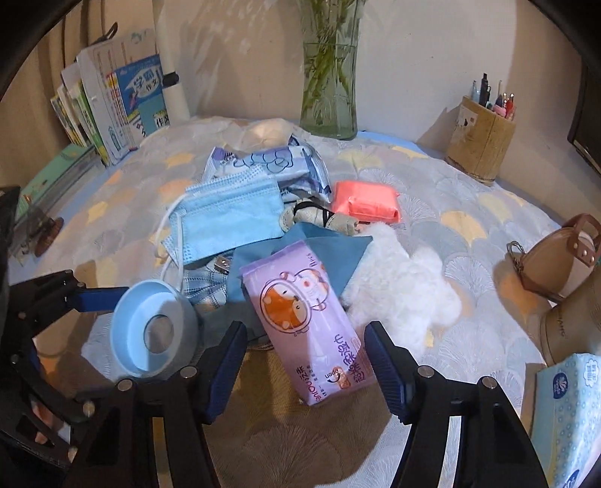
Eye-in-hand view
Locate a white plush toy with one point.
<398, 278>
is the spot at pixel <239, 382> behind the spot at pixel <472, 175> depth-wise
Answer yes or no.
no
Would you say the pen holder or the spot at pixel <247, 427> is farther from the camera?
That would be the pen holder.
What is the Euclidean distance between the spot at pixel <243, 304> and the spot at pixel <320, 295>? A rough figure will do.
About 48mm apart.
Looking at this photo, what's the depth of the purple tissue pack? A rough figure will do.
The purple tissue pack sits about 109mm away.
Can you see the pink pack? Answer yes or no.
yes
